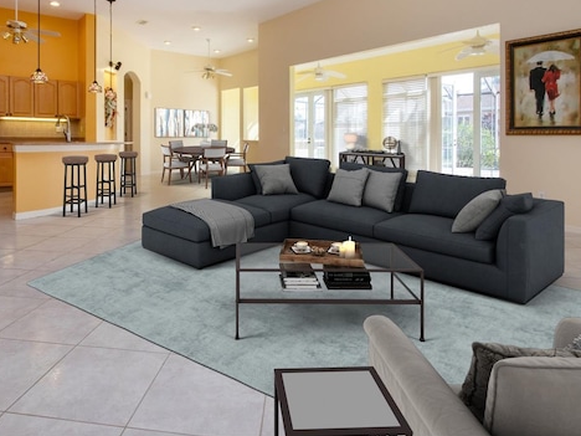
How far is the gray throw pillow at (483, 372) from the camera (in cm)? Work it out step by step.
Endpoints: (477, 418), (553, 350)
Physical size ≈ 22.0 cm
Size in pixels = √((553 − 477)² + (418 − 350)²) = 102 px
Focal length ≈ 420 px
Distance from the camera = focal length × physical size / size in pixels = 420 × 22.0 / 102 = 90.6 cm
